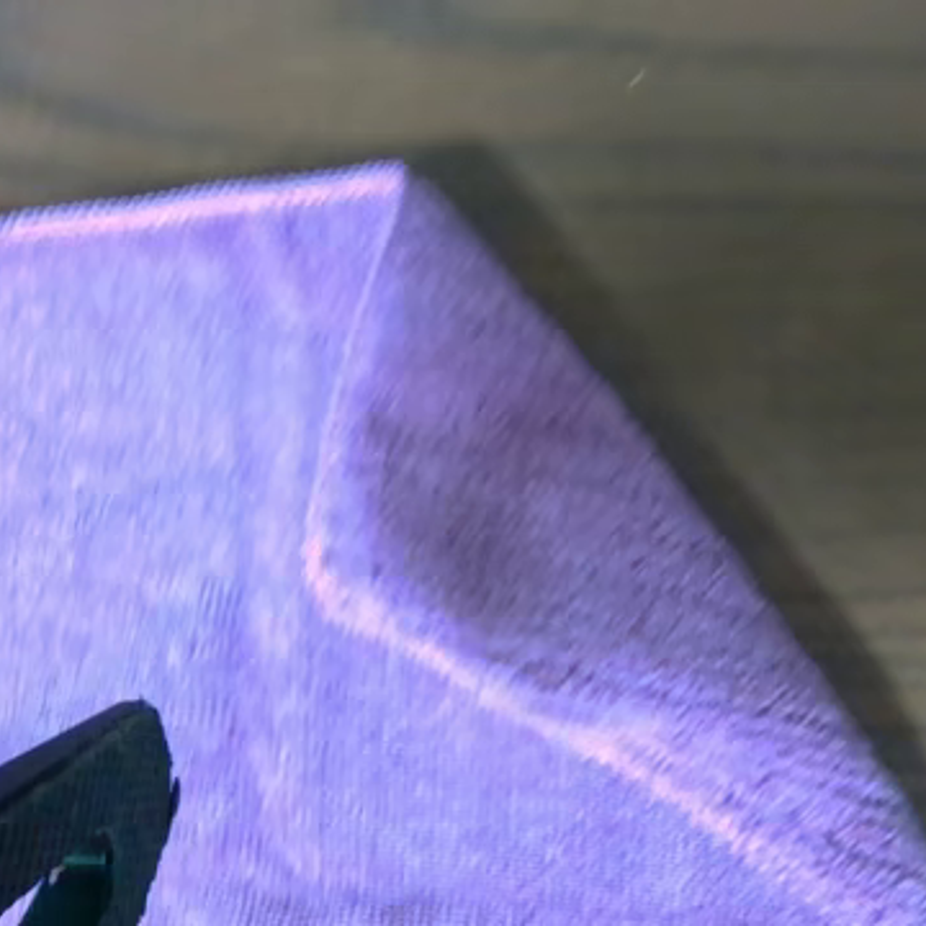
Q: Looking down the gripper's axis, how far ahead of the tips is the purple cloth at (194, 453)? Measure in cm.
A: The forward offset of the purple cloth at (194, 453) from the gripper's fingertips along the approach axis is 9.0 cm.
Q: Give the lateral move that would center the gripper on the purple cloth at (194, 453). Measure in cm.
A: The left/right displacement of the purple cloth at (194, 453) relative to the tool tip is 7.9 cm to the left.
